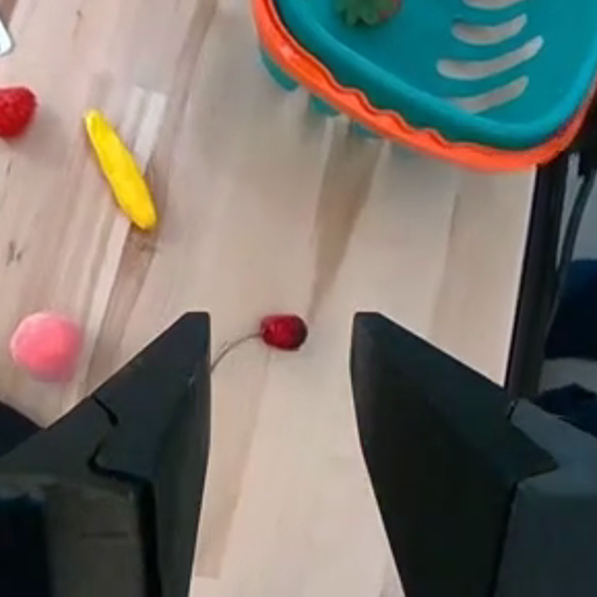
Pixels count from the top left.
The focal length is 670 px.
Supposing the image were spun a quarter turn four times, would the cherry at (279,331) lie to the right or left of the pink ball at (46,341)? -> right
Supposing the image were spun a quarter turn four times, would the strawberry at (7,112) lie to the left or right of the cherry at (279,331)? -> left
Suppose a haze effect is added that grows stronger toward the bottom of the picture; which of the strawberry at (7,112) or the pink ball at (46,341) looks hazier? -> the pink ball
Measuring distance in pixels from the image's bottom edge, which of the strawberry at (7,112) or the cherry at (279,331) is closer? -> the cherry
